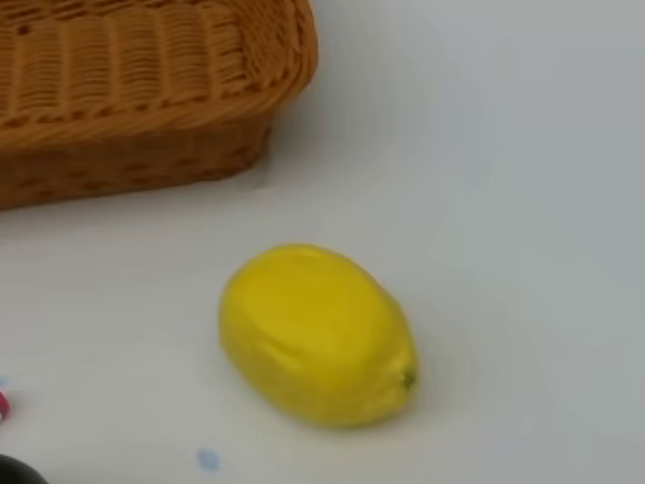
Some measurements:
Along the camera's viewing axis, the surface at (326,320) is 40.6 centimetres out.
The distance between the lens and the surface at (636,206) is 51.8 centimetres.
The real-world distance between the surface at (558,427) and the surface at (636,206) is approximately 13.2 centimetres.
